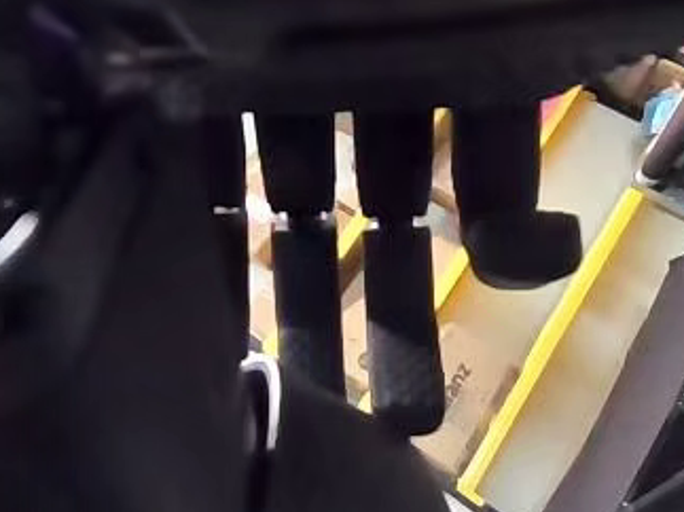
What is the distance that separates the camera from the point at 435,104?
0.068 metres

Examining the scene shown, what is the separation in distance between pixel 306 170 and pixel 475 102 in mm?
61

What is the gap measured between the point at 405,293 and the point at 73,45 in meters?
0.091

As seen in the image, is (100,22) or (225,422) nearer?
(100,22)

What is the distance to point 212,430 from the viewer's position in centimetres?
6.9

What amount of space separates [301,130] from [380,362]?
0.158 feet

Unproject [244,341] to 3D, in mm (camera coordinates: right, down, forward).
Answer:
(-13, 11, 82)

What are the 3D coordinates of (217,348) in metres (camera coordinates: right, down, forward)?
(-0.014, 0.010, 0.070)

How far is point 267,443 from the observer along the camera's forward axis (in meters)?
0.084

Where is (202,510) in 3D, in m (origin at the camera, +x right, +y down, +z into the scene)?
(-0.015, 0.027, 0.068)

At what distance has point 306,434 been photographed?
88mm

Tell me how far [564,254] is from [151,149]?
0.309 feet

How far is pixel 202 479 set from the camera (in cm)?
6.8

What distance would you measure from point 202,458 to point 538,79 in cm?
5.2

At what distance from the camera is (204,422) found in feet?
0.222

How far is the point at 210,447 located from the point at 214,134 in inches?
2.05

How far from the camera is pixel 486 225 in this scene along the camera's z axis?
0.414 feet

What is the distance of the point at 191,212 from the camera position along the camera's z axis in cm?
6.2

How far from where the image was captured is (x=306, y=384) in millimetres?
94
